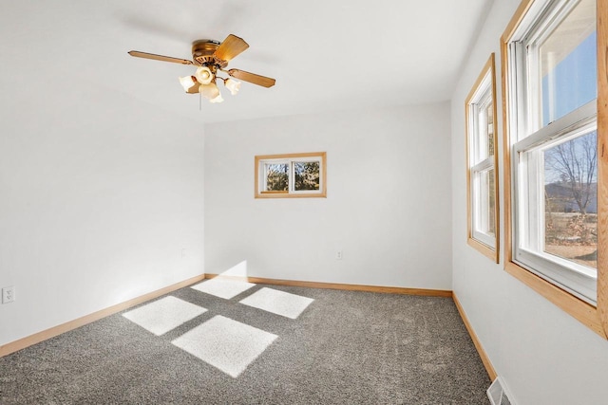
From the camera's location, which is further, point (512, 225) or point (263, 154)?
point (263, 154)

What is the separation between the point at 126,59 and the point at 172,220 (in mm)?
2039

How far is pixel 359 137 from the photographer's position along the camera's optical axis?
159 inches

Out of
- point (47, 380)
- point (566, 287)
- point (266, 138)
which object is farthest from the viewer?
point (266, 138)

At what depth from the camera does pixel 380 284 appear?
3.97 meters

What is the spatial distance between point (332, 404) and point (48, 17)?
285 cm

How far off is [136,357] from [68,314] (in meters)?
1.04

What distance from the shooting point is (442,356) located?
2.27 m

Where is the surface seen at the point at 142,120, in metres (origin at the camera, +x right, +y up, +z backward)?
(-1.82, 0.92, -3.64)

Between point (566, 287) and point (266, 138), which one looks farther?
point (266, 138)

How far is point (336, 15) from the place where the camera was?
80.0 inches

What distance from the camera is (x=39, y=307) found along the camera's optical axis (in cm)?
265

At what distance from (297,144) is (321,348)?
264 centimetres

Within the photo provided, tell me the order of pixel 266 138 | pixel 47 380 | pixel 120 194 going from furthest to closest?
pixel 266 138 → pixel 120 194 → pixel 47 380

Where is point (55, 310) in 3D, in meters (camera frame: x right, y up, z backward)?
(-2.11, -0.92, -2.76)

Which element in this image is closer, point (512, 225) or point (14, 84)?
point (512, 225)

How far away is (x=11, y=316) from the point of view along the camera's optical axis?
2.46 m

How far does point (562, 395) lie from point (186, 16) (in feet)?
8.52

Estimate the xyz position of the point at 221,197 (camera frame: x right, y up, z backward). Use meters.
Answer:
(-1.16, 0.07, -4.61)

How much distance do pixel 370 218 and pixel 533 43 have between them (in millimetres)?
2636

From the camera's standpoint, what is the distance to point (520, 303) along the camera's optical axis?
1.52 m

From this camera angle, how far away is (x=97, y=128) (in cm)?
315

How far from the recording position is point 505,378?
5.57ft
